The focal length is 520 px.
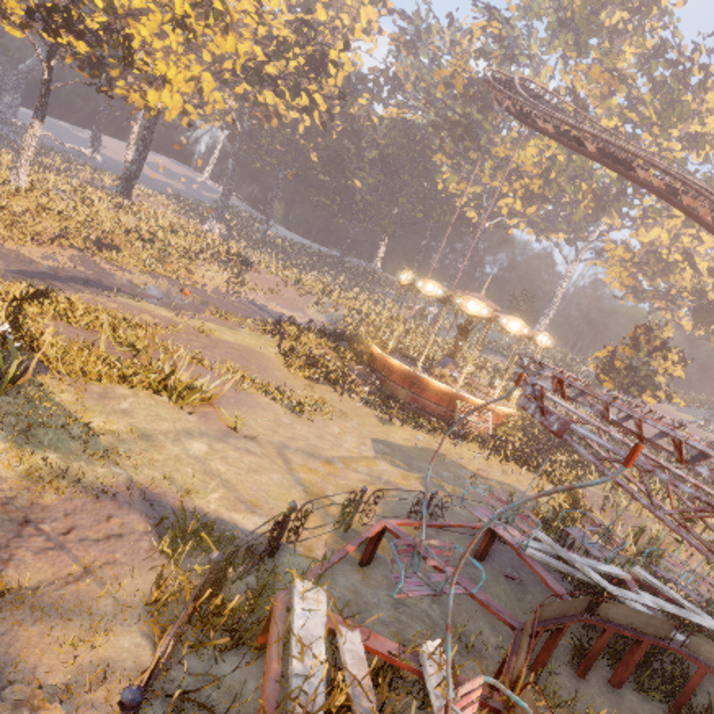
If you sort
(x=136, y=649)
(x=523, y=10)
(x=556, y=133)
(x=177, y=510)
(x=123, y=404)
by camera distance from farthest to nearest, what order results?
(x=523, y=10) > (x=556, y=133) > (x=123, y=404) > (x=177, y=510) > (x=136, y=649)

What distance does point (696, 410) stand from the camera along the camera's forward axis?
170ft

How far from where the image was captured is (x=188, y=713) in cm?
442

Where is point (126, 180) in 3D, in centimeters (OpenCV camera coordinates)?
(-1783, -1340, 4335)

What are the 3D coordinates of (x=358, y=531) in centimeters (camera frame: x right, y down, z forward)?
(4, 332, 953)

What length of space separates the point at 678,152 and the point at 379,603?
5922 centimetres

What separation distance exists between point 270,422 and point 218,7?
22.3 meters

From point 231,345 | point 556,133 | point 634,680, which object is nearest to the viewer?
point 634,680

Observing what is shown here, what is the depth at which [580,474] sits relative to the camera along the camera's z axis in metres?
23.3

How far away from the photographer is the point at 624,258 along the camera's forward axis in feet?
188

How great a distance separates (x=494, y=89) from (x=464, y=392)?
21.0 meters

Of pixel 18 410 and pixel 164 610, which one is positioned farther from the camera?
pixel 18 410

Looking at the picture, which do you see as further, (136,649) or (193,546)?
(193,546)

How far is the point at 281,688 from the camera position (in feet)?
16.7

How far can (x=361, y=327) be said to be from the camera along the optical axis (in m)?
34.4

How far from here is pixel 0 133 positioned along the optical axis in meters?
65.9

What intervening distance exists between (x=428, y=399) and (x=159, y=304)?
1233 centimetres

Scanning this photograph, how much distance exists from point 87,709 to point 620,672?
26.7 ft

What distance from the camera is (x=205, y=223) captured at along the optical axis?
2701 inches

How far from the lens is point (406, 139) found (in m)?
76.8

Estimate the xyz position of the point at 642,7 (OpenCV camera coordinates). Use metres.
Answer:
(29.17, -35.01, 56.31)

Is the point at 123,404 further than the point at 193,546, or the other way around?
the point at 123,404

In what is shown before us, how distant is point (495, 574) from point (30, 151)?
29.0 m
